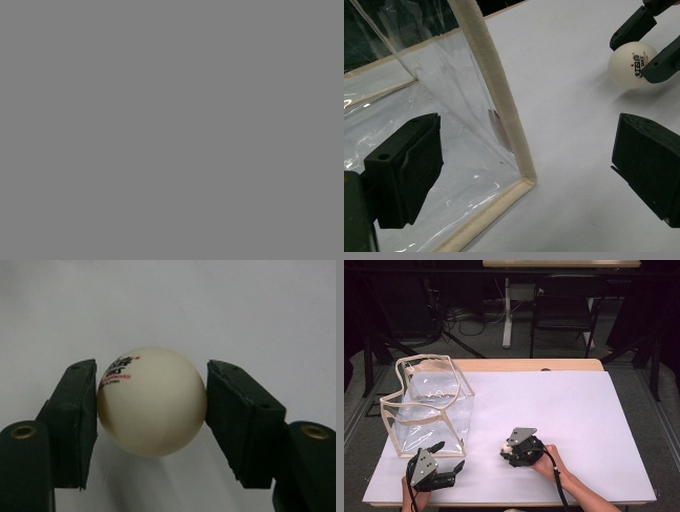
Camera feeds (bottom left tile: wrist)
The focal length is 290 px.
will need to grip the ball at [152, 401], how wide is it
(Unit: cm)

3.2 centimetres

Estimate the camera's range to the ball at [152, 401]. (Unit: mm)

75 millimetres

